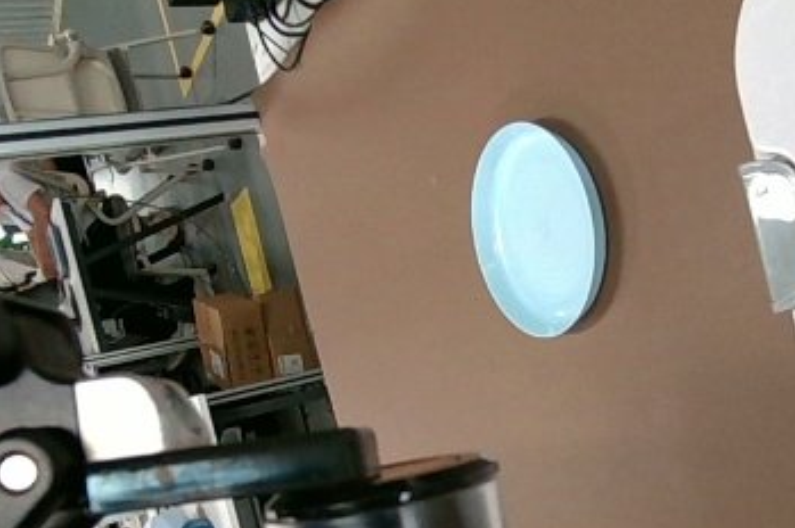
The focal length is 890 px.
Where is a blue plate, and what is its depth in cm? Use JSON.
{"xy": [538, 226], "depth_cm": 76.2}
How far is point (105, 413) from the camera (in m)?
0.107
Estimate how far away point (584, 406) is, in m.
0.788
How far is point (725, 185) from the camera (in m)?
0.590
